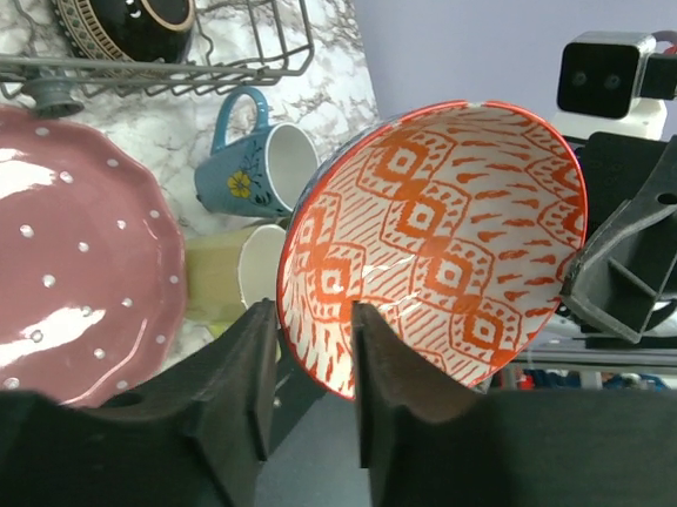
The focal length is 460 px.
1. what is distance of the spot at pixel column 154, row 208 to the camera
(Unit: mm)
About 342 mm.
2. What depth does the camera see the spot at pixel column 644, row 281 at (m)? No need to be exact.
About 0.21 m.
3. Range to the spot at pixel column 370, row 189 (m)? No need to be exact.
About 0.18 m.
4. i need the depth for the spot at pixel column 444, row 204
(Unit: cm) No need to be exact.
About 19 cm.
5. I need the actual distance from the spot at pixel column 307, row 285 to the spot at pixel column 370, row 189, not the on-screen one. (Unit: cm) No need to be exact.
About 5 cm.
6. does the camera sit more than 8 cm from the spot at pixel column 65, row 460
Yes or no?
No.
